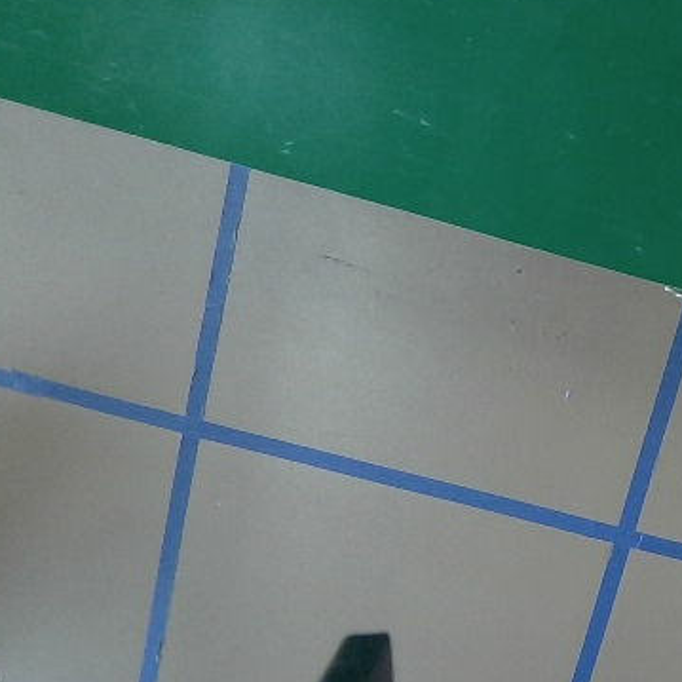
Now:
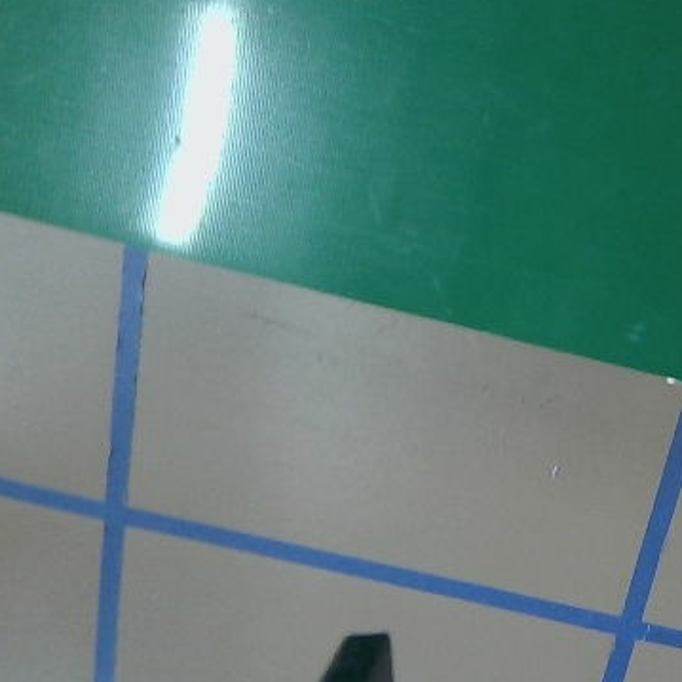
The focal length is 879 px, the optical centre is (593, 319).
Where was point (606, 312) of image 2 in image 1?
[620, 230]
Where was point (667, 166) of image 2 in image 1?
[668, 118]
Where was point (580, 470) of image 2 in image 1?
[588, 394]
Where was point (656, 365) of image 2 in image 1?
[655, 275]
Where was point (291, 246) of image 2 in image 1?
[380, 173]
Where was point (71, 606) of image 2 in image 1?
[143, 513]
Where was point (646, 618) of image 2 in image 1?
[639, 528]
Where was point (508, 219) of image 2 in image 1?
[547, 156]
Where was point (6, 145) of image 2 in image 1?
[166, 89]
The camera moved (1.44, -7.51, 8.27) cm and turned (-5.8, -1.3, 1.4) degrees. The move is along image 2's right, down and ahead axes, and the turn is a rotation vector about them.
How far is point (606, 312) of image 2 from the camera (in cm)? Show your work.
Match in image 1: (620, 230)
Lens distortion: small
Without the rotation = (620, 230) rotated by (5.8, 1.3, -1.4) degrees = (637, 138)
Parallax in y = 138 - 312 = -174 px
Pixels from centre = 138 - 319 = -181 px
Depth = (focal length * move down - pixels from centre * move ahead) / parallax = (879 * (-7.51) - (-181) * 8.27) / (-174) = (-6601.29 - (-1496.87)) / (-174) = -5104.42 / (-174) = 29.3 cm
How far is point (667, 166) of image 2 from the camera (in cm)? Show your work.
Match in image 1: (668, 118)
Lens distortion: small
Without the rotation = (668, 118) rotated by (5.8, 1.3, -1.4) degrees = (684, 19)
Parallax in y = 19 - 166 = -147 px
Pixels from centre = 19 - 319 = -300 px
Depth = (focal length * move down - pixels from centre * move ahead) / parallax = (879 * (-7.51) - (-300) * 8.27) / (-147) = (-6601.29 - (-2481)) / (-147) = -4120.29 / (-147) = 28.0 cm
